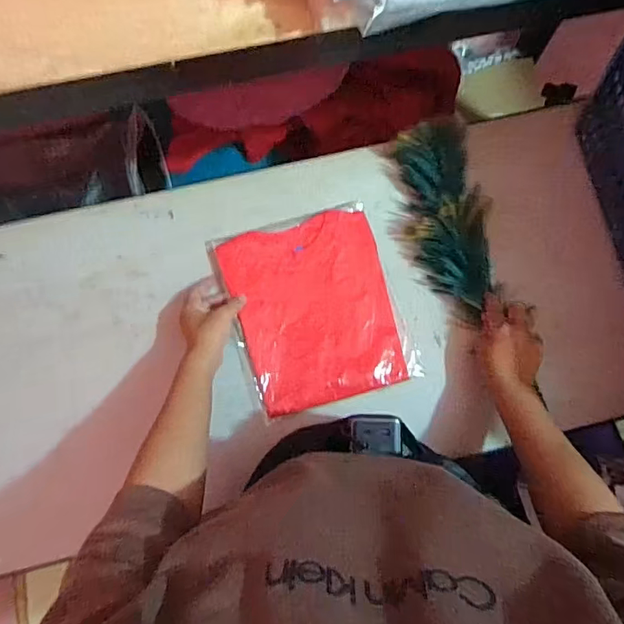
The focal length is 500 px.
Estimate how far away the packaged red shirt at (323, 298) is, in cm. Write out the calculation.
Edges: (281, 222), (341, 401)
True size ≈ 25.1 cm
Apparent size = sqrt((341 - 281)^2 + (401 - 222)^2) = 189 px
Distance from the camera = focal length * true size / apparent size = 500 * 25.1 / 189 = 66.4 cm
